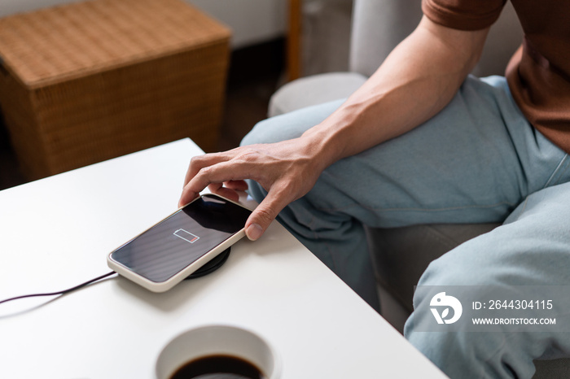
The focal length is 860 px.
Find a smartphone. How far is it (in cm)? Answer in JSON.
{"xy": [180, 242], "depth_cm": 85.1}
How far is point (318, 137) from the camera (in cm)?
97.1
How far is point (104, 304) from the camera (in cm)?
80.6
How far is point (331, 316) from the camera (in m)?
0.80
